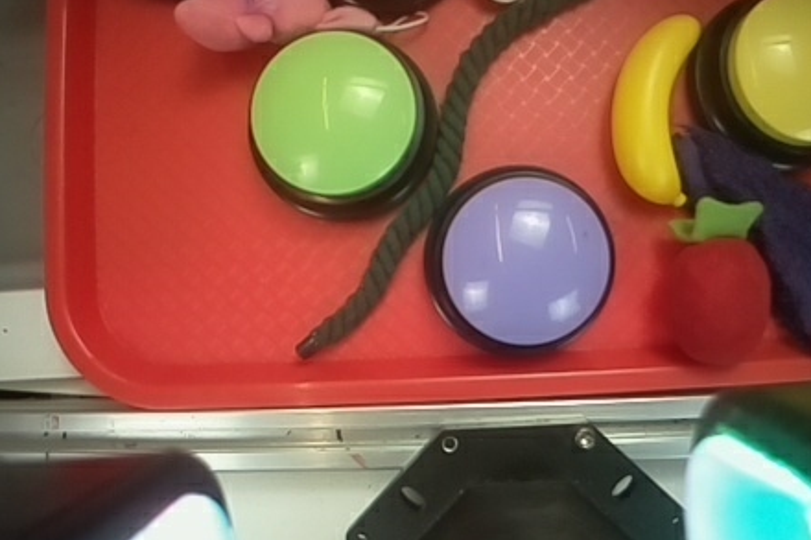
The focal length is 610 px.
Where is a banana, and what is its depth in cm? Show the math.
Position in the image: (646, 107)
Endpoints: (641, 197), (660, 21)
Apparent size = sqrt((660 - 641)^2 + (197 - 21)^2) = 177 px
Physical size: about 8.4 cm
Distance = focal length * physical size / apparent size = 610 * 8.4 / 177 = 28.9 cm
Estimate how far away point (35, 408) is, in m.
0.296
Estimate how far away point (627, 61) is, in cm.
27.9
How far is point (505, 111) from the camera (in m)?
0.289
